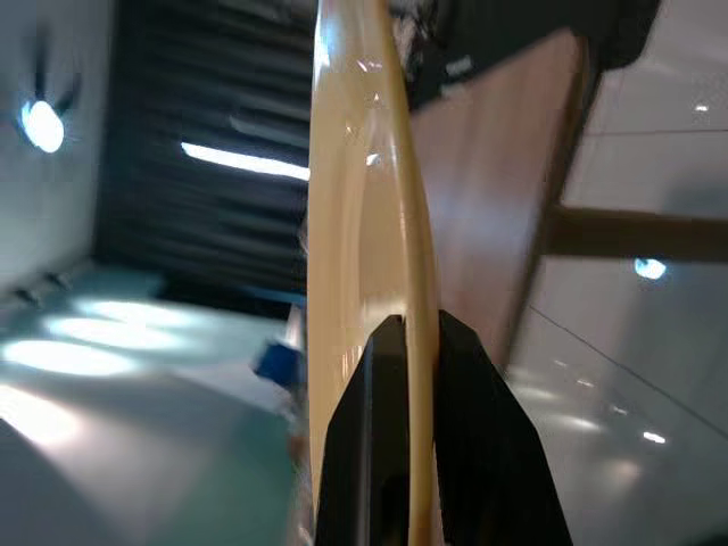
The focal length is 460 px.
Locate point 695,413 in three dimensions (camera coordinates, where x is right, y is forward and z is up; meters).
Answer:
(0.610, 0.843, -0.267)

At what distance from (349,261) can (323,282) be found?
27 millimetres

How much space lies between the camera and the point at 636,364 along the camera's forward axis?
97.2 centimetres

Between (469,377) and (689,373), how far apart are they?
1005 mm

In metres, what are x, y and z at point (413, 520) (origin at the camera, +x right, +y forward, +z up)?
(0.007, 0.066, -0.036)

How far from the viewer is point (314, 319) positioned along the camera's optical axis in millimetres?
226

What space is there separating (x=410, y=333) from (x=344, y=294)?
122 mm

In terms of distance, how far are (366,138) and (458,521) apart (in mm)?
136

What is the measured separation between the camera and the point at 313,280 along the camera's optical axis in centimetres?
22.9

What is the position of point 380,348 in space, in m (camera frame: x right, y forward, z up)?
(0.003, 0.082, -0.014)

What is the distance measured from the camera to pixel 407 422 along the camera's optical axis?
0.071 m

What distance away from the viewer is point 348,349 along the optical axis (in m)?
0.196

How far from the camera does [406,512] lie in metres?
0.065

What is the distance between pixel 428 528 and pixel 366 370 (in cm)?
2.5

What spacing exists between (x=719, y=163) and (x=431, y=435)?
1041 mm

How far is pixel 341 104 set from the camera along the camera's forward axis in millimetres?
184

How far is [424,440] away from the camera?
0.070 meters

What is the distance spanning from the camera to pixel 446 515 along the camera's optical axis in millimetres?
66
